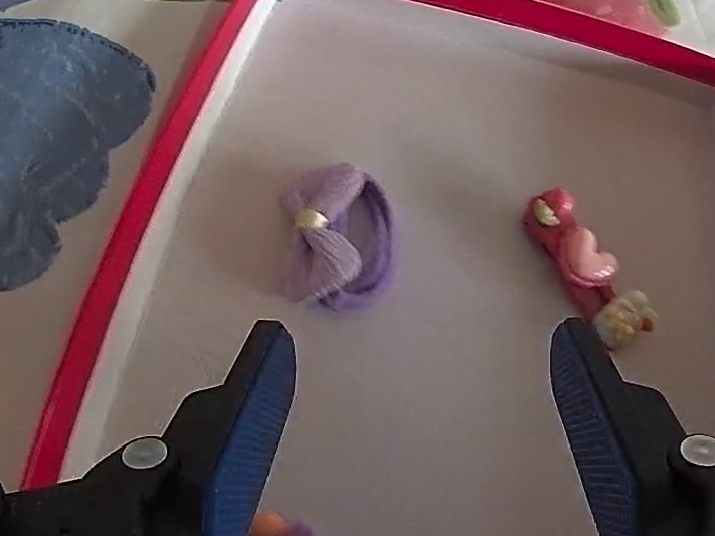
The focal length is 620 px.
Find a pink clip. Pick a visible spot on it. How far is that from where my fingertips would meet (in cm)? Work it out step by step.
Where the fingertips would meet: pixel (422, 337), depth: about 13.1 cm
Pink clip: pixel (588, 270), depth: about 19.7 cm
Forward = object depth - fingertip depth = 19.7 - 13.1 = 6.6 cm
Right of the fingertips: about 5.5 cm
Down from the fingertips: about -0.4 cm
Distance = sqrt(forward^2 + right^2 + down^2) = sqrt(6.6^2 + 5.5^2 + (-0.4)^2) = 8.6 cm
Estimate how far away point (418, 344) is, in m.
0.184
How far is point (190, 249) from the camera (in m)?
0.185
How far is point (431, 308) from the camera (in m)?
0.192
